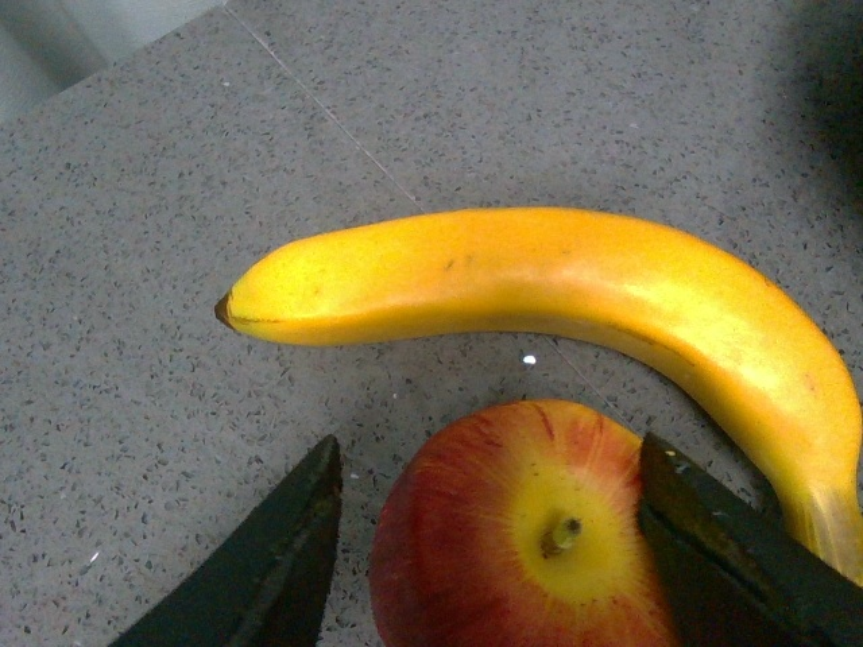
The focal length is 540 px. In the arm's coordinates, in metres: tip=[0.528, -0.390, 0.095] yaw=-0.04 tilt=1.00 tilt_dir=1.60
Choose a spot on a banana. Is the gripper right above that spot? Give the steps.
Banana: at (627, 283)
Spot straight below the gripper: (477, 445)
Error right in the image ≈ 0.040 m
Error up in the image ≈ 0.049 m
Image right, in the arm's axes = (cos(yaw), sin(yaw)) = (cos(-0.04), sin(-0.04)) = (0.999, -0.040)
Image up, in the arm's axes = (-sin(yaw), cos(yaw)) = (0.040, 0.999)
Move = error right * image right + error up * image up = 0.040 * (0.999, -0.040) + 0.049 * (0.040, 0.999) = (0.042, 0.047) m
Target = tip + move = (0.528, -0.390) + (0.042, 0.047) = (0.570, -0.343) m
Length of the move = sqrt(0.042^2 + 0.047^2) = 0.063 m
Lined up (within 0.02 m)? 0.063 >= 0.02, so no
